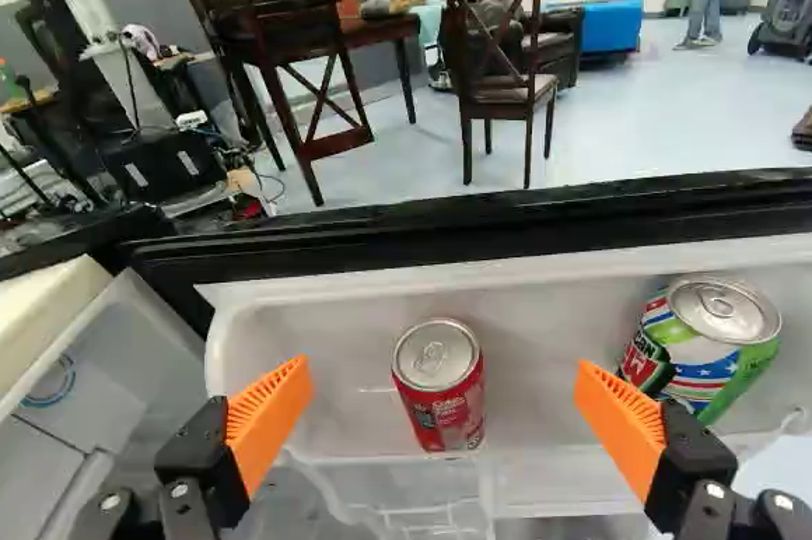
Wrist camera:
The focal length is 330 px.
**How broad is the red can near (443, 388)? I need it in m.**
0.053 metres

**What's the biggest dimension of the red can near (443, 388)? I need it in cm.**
9.4 centimetres

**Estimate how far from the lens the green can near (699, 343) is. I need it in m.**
0.174 metres

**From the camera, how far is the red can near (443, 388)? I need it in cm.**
18.5 centimetres

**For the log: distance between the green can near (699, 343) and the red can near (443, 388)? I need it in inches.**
5.4 inches

